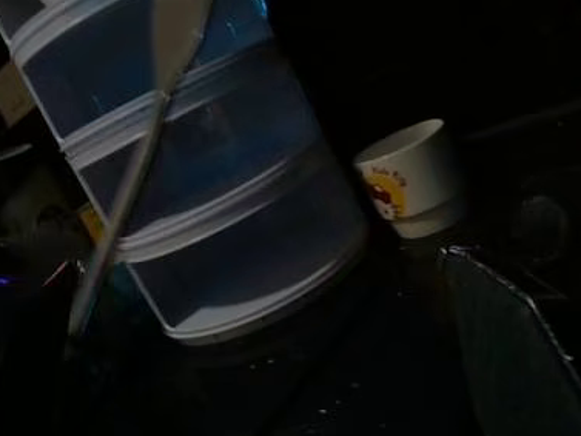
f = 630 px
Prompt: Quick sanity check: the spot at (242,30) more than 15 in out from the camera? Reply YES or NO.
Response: YES

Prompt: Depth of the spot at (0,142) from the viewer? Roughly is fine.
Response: around 37 in

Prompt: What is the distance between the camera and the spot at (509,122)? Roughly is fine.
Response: around 22 in

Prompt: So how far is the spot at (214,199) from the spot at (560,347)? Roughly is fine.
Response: around 18 in

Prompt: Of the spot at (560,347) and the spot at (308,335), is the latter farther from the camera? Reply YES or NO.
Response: YES

